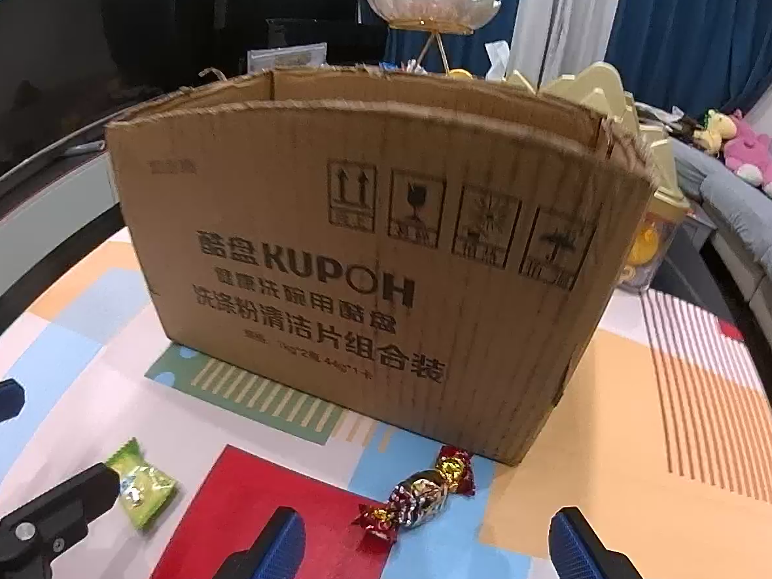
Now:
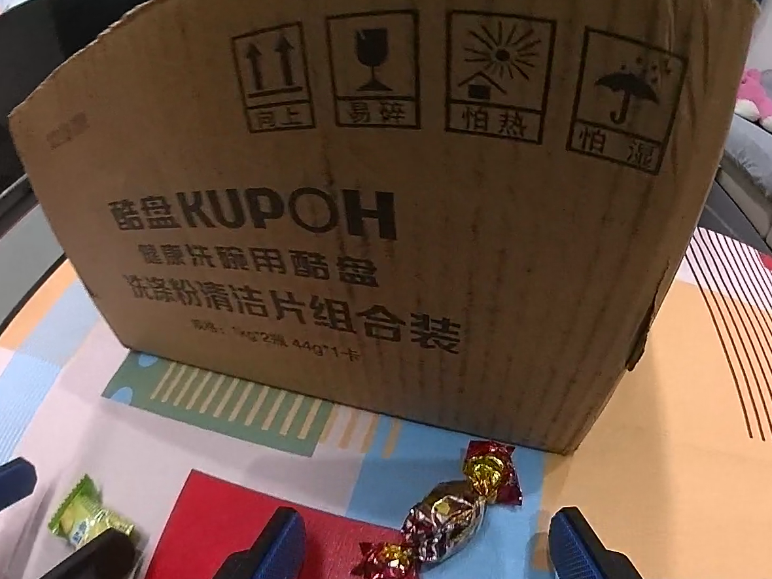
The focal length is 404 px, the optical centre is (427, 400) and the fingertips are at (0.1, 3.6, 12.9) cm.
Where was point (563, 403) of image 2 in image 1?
[509, 425]
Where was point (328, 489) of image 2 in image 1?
[335, 469]
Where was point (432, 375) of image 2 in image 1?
[422, 396]
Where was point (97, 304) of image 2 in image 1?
[154, 299]
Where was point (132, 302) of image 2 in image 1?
[193, 306]
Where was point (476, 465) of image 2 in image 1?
[444, 463]
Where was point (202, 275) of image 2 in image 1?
[266, 301]
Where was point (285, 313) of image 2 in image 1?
[325, 339]
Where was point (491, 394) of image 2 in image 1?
[460, 414]
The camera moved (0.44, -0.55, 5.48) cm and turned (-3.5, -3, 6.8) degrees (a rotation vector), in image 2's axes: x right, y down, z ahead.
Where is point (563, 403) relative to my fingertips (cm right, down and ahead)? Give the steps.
Match in image 1: (509, 425)
Lens distortion: too large to triangulate
Depth ≈ 11.7 cm
Right of the camera ≈ 4.1 cm
Down from the camera ≈ 0.1 cm
Offset = (right, down, depth) − fingertips = (4.1, 0.1, 11.7) − (0.1, 3.6, 12.9) = (4.0, -3.5, -1.2) cm
Is that point where the fingertips would close? no
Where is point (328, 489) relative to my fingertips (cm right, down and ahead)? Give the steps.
Match in image 1: (335, 469)
Lens distortion: small
Corrected for the turn = (335, 469) rotated by (3.5, 3, -6.8) degrees = (365, 452)
Shift in x = 365 − 328 = 37 px
Pixels from centre = 365 − 427 = -62 px
Depth = (focal length × move right − pixels from centre × move ahead) ÷ shift = (404 × 0.44 − (-62) × 5.48) ÷ 37 = (177.76 − (-339.76)) ÷ 37 = 517.52 ÷ 37 = 14.0 cm
Right of the camera ≈ -3.6 cm
Down from the camera ≈ 3.2 cm
Offset = (right, down, depth) − fingertips = (-3.6, 3.2, 14.0) − (0.1, 3.6, 12.9) = (-3.7, -0.4, 1.1) cm
Is that point where the fingertips would close? maybe
